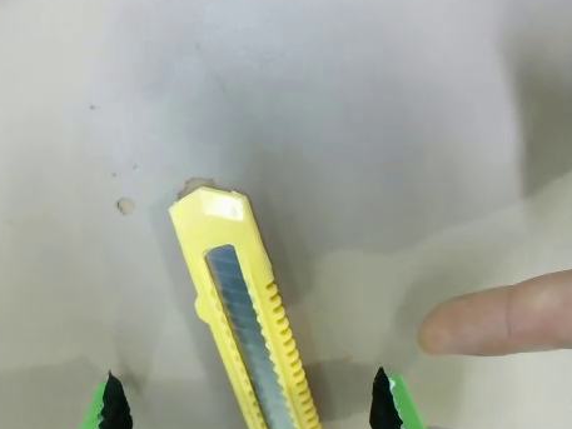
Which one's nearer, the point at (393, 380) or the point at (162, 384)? point at (393, 380)
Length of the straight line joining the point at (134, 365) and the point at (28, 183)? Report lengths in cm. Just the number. 7.2
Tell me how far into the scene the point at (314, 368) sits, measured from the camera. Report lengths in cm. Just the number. 14.9
